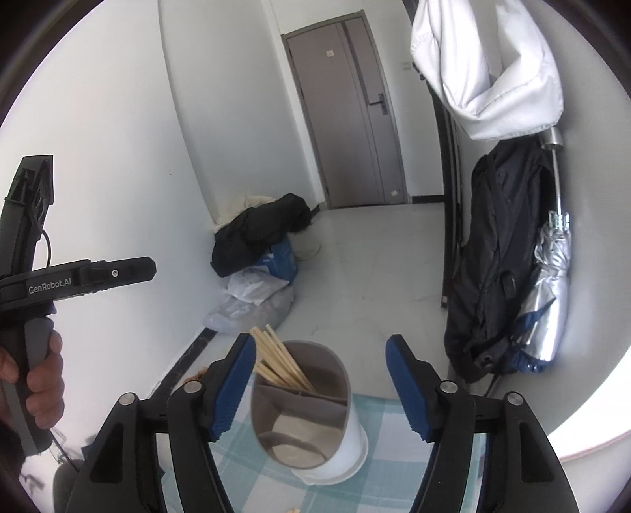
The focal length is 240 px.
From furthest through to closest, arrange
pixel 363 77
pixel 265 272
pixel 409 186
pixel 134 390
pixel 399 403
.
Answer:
1. pixel 409 186
2. pixel 363 77
3. pixel 265 272
4. pixel 134 390
5. pixel 399 403

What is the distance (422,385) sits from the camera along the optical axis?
7.3 centimetres

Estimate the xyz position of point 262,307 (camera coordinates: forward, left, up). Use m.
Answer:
(1.119, 0.283, -0.161)

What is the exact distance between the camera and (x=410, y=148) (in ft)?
6.21

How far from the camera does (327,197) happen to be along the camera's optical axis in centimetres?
249.5

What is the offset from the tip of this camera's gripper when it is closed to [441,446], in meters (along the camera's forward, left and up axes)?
(-0.083, -0.030, -0.009)

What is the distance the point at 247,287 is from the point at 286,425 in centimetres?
103.4

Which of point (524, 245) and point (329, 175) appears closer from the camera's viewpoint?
point (524, 245)

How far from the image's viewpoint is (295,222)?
129.9cm

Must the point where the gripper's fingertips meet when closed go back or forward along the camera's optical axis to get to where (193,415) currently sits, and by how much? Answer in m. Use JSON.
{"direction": "back", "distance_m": 0.072}

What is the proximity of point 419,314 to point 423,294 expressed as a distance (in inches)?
5.45

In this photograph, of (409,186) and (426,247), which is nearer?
(426,247)

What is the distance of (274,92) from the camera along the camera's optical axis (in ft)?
5.43

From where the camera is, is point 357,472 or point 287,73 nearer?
point 357,472

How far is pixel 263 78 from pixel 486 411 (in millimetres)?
2265

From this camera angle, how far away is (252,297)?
1.17 metres

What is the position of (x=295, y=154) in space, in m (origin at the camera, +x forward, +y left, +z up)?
(2.050, 0.248, 1.103)

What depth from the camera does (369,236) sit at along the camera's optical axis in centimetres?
176.6

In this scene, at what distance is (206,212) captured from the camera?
115.9 centimetres

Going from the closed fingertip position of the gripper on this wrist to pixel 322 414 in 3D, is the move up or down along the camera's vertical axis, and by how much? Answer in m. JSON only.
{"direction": "down", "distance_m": 0.107}

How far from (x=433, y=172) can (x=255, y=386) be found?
228.5 cm

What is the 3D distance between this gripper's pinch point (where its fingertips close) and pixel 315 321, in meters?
1.03

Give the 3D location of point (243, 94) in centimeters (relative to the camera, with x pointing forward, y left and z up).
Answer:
(132.4, 56.7, 127.9)

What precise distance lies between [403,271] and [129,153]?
1508 mm

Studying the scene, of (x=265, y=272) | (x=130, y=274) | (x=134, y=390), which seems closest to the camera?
(x=130, y=274)

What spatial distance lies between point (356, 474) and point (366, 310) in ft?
2.96

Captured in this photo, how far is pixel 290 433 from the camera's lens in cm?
22.1
